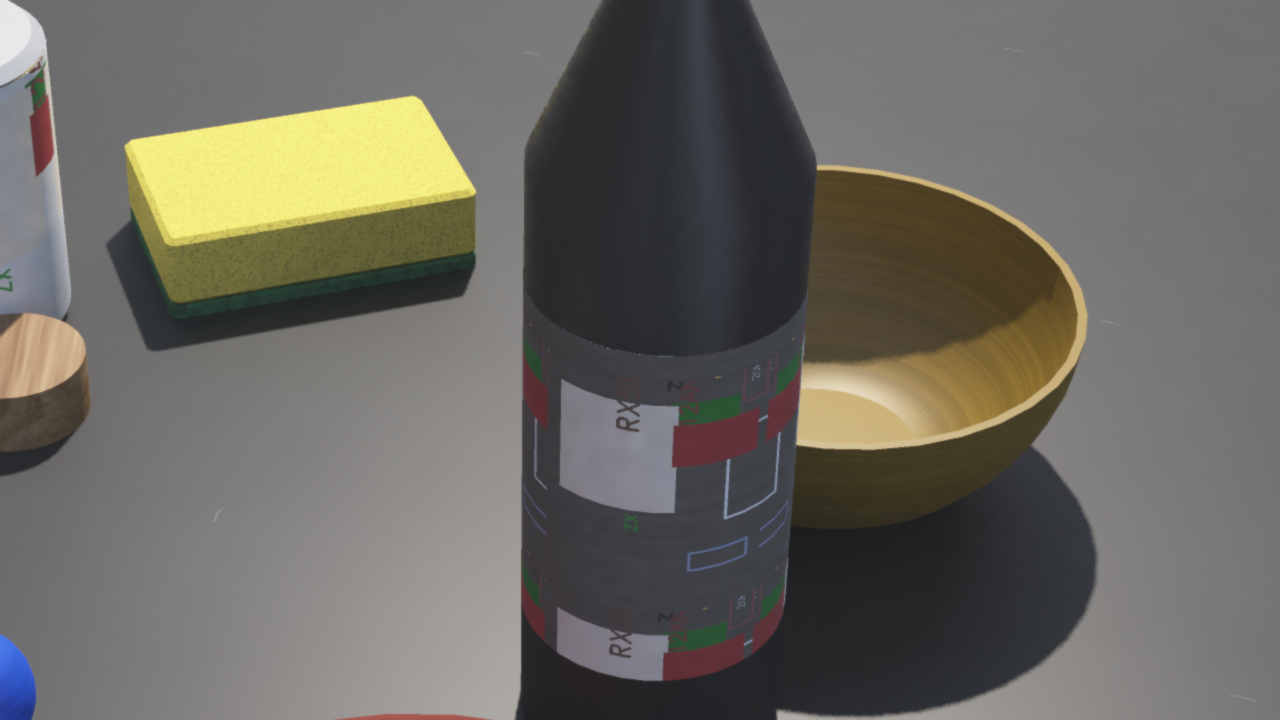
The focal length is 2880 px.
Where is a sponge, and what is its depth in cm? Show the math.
Position in the image: (299, 206)
Opposite edges: (137, 232), (468, 180)
Apparent size = √((468 − 137)² + (232 − 180)²) = 335 px
Real size ≈ 12.0 cm
Depth = focal length × real size / apparent size = 2880 × 12.0 / 335 = 103.2 cm
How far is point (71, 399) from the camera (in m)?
0.945
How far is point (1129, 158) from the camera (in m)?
1.115
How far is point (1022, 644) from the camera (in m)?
0.877
